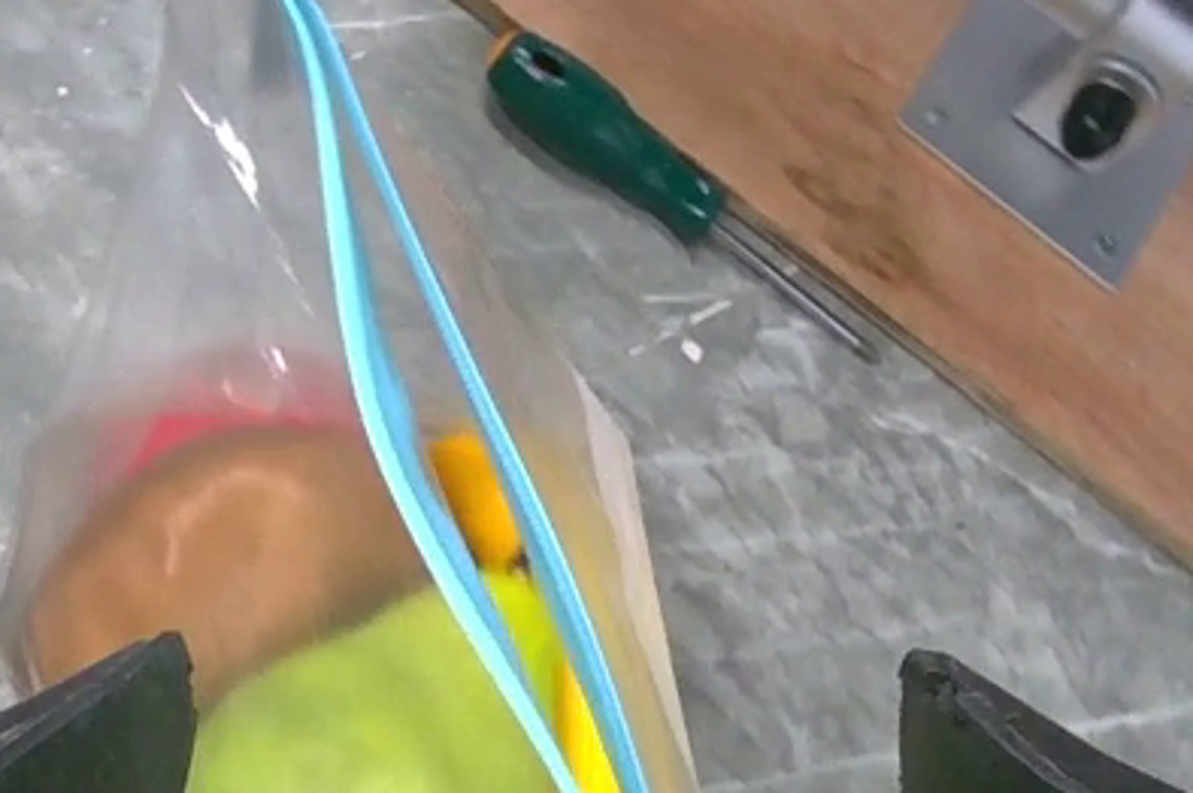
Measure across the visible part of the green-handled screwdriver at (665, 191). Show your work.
Physical span ≈ 15.9 cm
Edges: (493, 48), (870, 362)
Span in pixels = √((870 − 493)² + (362 − 48)²) = 491 px
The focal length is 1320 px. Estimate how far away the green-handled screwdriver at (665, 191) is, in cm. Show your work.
Distance = focal length × physical span / span in pixels = 1320 × 15.9 / 491 = 42.7 cm
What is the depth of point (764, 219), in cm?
43.3
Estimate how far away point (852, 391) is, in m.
0.442
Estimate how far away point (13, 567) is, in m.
0.361
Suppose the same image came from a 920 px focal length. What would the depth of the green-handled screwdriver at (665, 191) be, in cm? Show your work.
Distance = focal length × physical span / span in pixels = 920 × 15.9 / 491 = 29.8 cm
